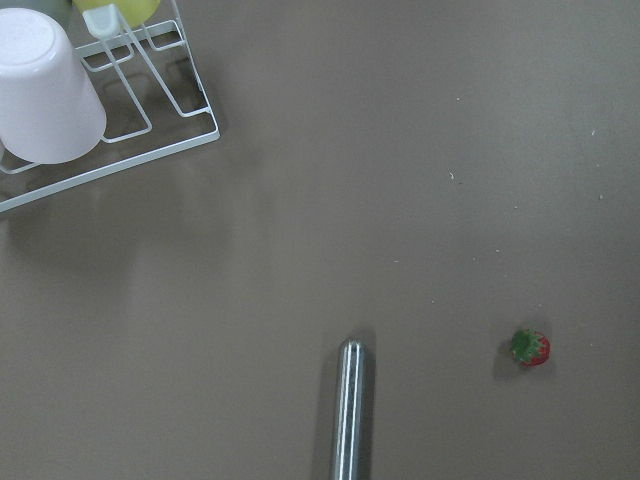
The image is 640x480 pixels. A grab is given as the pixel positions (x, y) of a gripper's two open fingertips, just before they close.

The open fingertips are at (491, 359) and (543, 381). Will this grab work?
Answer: No

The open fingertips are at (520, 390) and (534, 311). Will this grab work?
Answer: Yes

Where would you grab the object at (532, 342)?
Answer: [[520, 319], [529, 377]]

